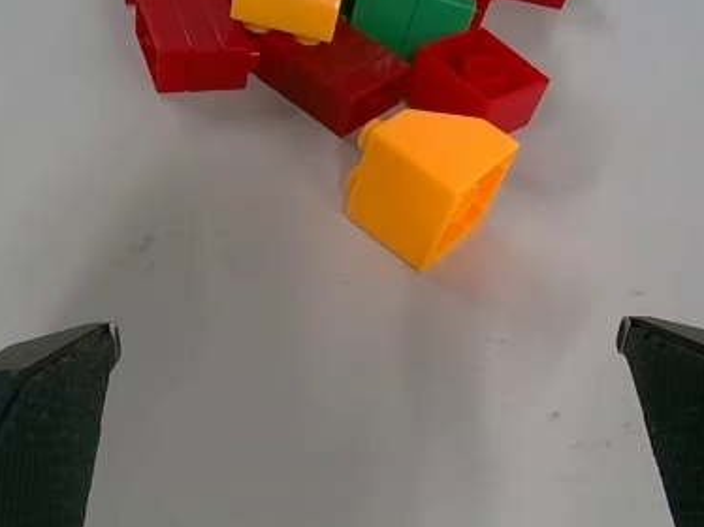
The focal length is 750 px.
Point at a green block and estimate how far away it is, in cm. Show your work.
Position in the image: (445, 14)
Edges: (413, 18), (459, 33)
Apparent span = √((459 - 413)² + (33 - 18)²) = 48 px
True span ≈ 1.6 cm
Depth = focal length × true span / apparent span = 750 × 1.6 / 48 = 25.0 cm
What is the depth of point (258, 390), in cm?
16.9
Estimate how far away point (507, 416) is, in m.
0.178
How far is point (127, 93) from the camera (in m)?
0.218
